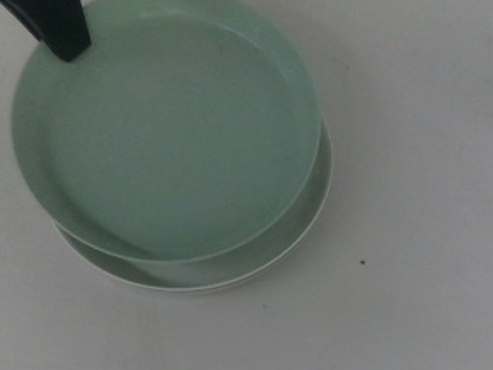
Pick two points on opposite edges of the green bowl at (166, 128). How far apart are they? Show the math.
Actual span ≈ 19.2 cm
Edge pixels: (57, 221), (278, 30)
Span in the image = √((278 - 57)² + (221 - 30)²) = 292 px
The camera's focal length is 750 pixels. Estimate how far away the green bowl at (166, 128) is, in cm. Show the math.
Depth = focal length × actual span / span in the image = 750 × 19.2 / 292 = 49.3 cm
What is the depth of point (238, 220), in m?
0.48
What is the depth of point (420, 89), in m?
0.54
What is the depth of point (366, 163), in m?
0.51
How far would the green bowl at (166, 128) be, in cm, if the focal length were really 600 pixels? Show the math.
Depth = focal length × actual span / span in the image = 600 × 19.2 / 292 = 39.5 cm
